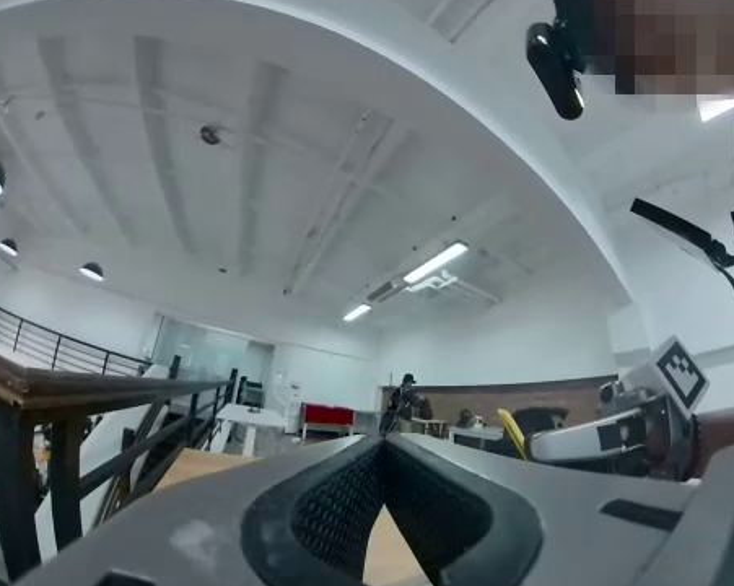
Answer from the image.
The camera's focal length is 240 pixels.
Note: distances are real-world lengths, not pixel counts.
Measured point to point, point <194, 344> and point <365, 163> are 6.19 m apart.
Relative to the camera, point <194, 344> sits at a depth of 5.74 m.
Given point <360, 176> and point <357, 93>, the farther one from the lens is point <360, 176>.
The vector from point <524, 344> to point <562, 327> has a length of 0.62 m.
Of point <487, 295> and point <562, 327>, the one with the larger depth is point <487, 295>.
